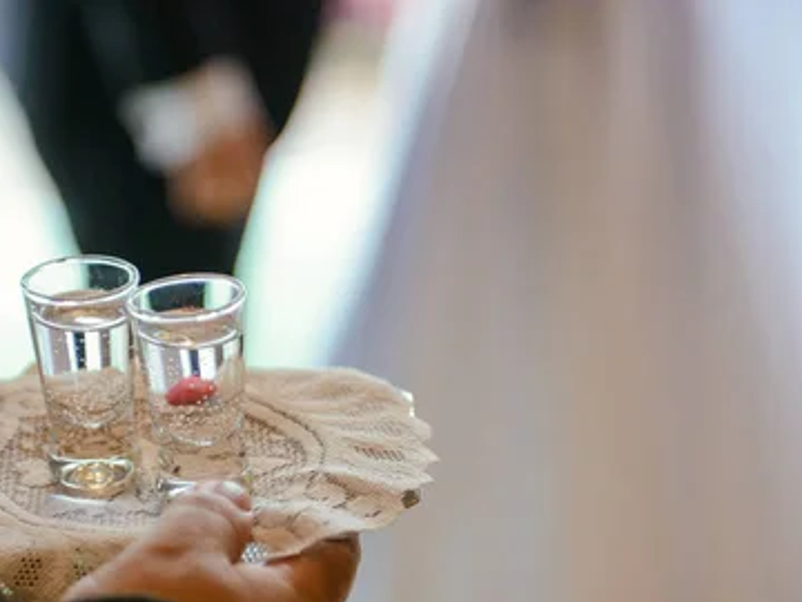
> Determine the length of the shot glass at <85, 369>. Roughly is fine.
around 0.10 m
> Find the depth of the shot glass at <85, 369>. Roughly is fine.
Close to 0.96 m.
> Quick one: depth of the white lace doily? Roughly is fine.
0.90 m.
